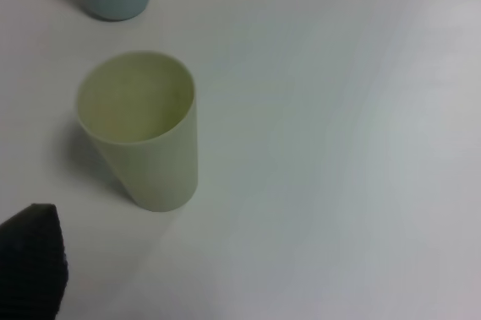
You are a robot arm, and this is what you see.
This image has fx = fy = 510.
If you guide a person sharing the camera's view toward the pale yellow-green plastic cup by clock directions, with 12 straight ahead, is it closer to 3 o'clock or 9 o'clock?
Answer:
9 o'clock
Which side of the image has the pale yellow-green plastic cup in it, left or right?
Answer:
left
